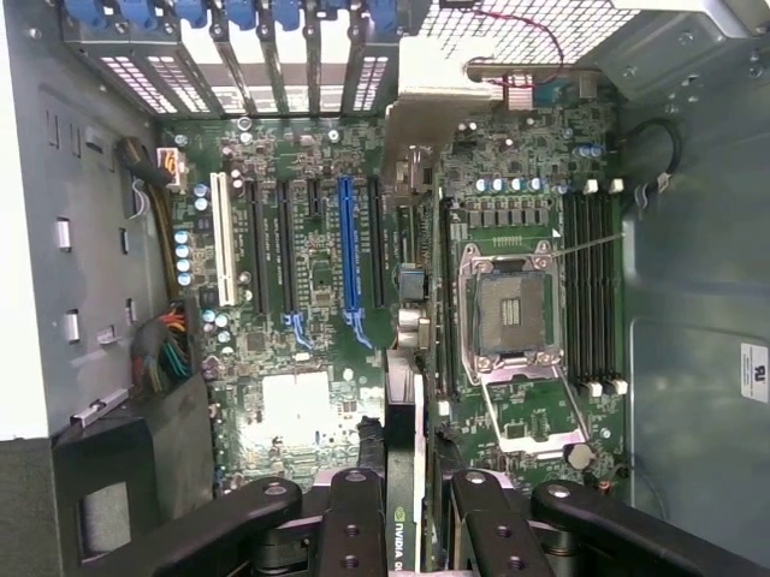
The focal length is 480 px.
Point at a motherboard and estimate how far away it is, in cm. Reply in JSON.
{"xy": [303, 255], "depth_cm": 32.5}
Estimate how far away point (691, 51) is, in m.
0.24
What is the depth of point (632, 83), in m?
0.29
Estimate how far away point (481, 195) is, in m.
0.34
